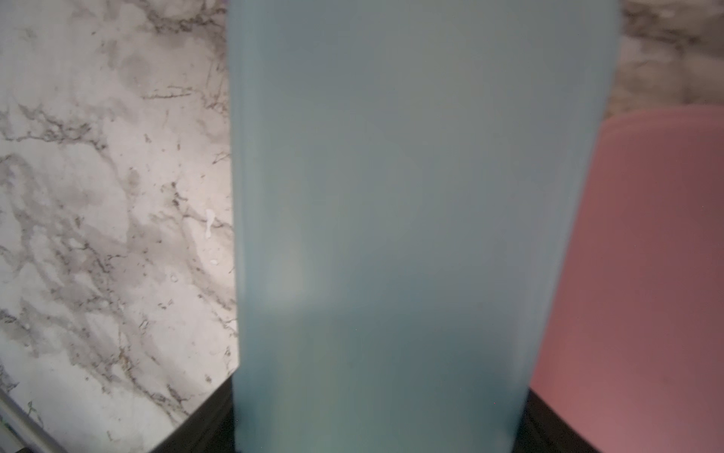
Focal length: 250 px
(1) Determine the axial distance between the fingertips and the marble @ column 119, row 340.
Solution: Measured along the approach axis, the fingertips are short of the marble @ column 119, row 340 by 0.058 meters.
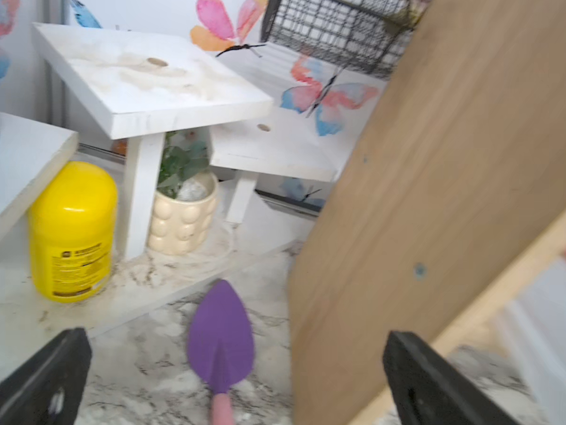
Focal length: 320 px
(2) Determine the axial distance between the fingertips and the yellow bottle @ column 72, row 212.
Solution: Measured along the approach axis, the fingertips are short of the yellow bottle @ column 72, row 212 by 0.150 meters.
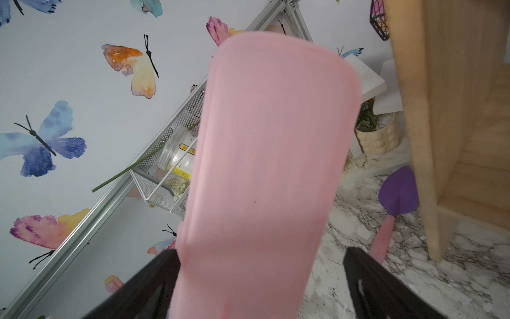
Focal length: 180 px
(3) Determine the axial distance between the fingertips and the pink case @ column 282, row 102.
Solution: Measured along the approach axis, the fingertips are short of the pink case @ column 282, row 102 by 0.022 meters.
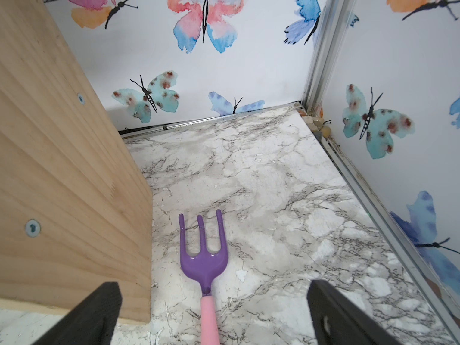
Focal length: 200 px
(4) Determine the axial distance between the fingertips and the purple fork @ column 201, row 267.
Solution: Measured along the approach axis, the fingertips are short of the purple fork @ column 201, row 267 by 0.143 meters.
